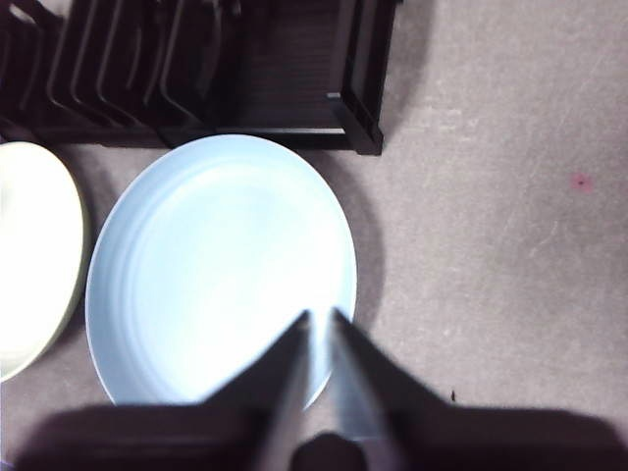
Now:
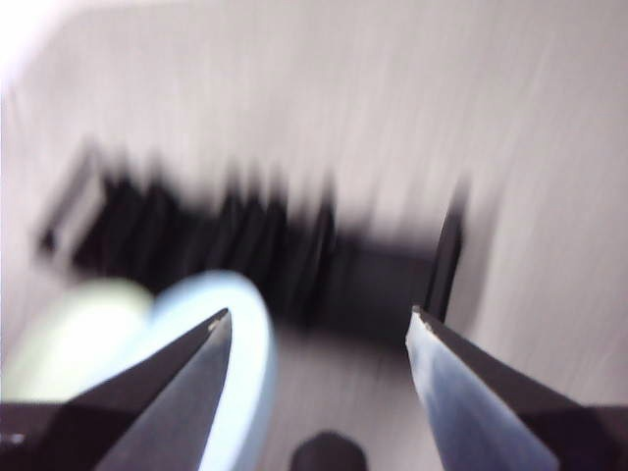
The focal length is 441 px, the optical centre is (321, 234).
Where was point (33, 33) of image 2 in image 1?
out of view
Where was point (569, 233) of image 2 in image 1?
out of view
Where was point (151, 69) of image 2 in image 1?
out of view
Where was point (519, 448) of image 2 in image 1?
on the gripper
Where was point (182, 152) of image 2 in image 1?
out of view
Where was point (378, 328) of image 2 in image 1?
[301, 121]
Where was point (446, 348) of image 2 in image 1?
on the gripper
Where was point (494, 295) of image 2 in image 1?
[438, 47]
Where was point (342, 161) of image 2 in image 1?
out of view
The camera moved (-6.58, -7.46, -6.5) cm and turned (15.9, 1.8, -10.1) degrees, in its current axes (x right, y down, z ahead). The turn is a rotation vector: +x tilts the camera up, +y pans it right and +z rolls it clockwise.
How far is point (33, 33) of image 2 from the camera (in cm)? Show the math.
In image 1: out of view, so can't triangulate
Depth ≈ 83.8 cm
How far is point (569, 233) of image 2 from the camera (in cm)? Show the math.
In image 1: out of view, so can't triangulate
Depth ≈ 37.5 cm
